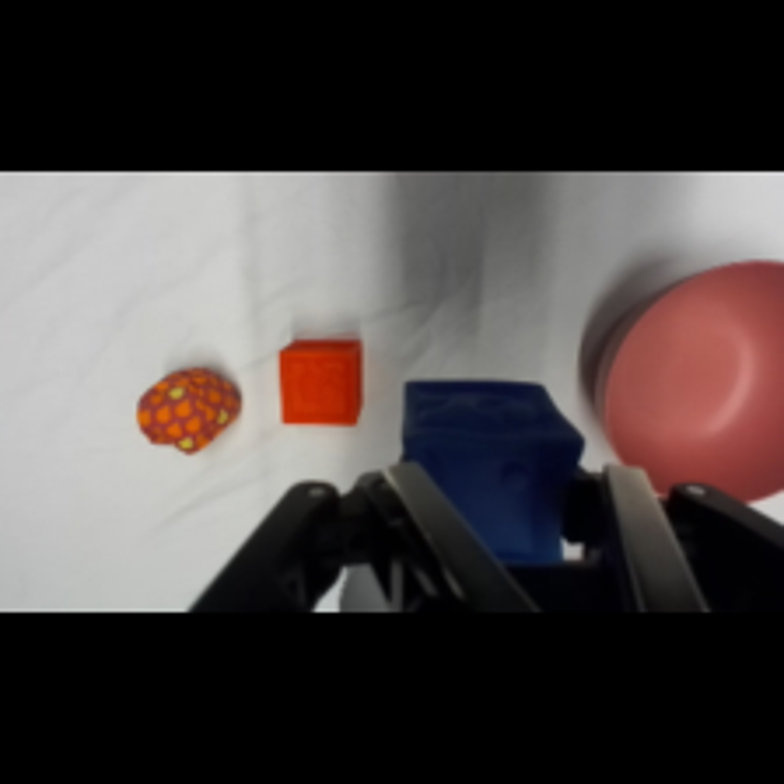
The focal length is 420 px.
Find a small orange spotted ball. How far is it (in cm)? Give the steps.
Pixel: (190, 411)
Opposite edges: (153, 443), (219, 376)
Size in the image = √((219 − 153)² + (443 − 376)²) = 94 px
True size ≈ 6.9 cm
Distance from the camera = focal length × true size ÷ size in the image = 420 × 6.9 ÷ 94 = 30.8 cm
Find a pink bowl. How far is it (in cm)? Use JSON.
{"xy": [701, 372], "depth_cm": 34.7}
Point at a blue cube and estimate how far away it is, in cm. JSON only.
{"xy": [495, 470], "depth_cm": 12.6}
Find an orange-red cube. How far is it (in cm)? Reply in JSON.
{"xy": [323, 379], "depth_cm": 31.0}
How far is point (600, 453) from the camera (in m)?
0.369
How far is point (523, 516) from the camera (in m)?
0.129
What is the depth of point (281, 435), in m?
0.373
